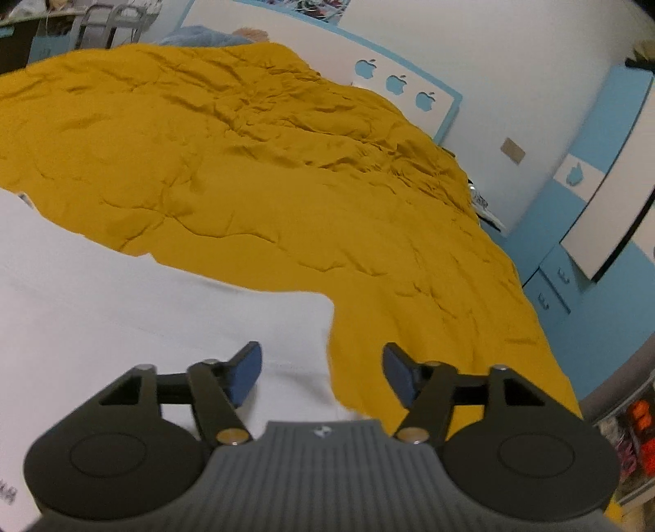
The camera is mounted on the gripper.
Query: What distance separates the flat white garment @ (122, 310) from the camera, in mm? No need to be exact. Reply in plain English.
Result: Along the camera's viewing axis, the flat white garment @ (122, 310) is 148 millimeters out.
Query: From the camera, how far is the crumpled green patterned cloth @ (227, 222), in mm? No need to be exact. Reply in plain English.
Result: I can't answer that: there isn't a crumpled green patterned cloth in the photo.
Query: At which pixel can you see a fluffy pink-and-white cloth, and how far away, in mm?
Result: This photo doesn't show any fluffy pink-and-white cloth.
Query: depth from camera for pixel (197, 77)
I need it in mm. No need to be exact. Reply in plain English.
Result: Pixel (197, 77) is at a depth of 704 millimeters.
